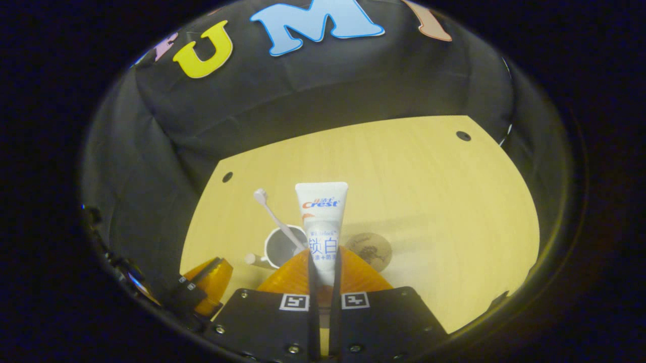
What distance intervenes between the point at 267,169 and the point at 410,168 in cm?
40.0

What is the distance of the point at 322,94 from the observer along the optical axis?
450 mm

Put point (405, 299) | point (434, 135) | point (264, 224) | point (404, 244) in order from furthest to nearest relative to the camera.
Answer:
point (434, 135)
point (264, 224)
point (404, 244)
point (405, 299)

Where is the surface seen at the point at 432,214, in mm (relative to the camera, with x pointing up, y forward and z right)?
(-36, 263, 216)

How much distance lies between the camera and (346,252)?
0.134 metres

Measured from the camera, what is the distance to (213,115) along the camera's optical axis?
0.528 meters

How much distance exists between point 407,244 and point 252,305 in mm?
262

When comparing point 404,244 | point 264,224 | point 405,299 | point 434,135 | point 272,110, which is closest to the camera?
point 405,299

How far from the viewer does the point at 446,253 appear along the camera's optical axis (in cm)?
20.8

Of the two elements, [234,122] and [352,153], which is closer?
[352,153]

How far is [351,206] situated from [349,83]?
43.2 centimetres

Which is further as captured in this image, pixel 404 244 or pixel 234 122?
pixel 234 122

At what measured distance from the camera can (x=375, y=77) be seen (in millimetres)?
362

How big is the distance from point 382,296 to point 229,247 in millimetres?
371

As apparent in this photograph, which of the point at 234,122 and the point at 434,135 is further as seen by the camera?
the point at 234,122

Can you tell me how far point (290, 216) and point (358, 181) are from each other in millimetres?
171

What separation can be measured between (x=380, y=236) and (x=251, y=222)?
28.5 centimetres

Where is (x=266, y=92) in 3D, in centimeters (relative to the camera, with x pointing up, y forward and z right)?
(41.4, 45.1, -18.3)

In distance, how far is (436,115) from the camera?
0.448m

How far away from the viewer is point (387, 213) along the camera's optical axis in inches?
11.62

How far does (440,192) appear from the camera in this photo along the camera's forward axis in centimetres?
28.2

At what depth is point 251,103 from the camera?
49.2 cm

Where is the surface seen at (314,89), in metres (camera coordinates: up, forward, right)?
(0.396, 0.434, -0.013)
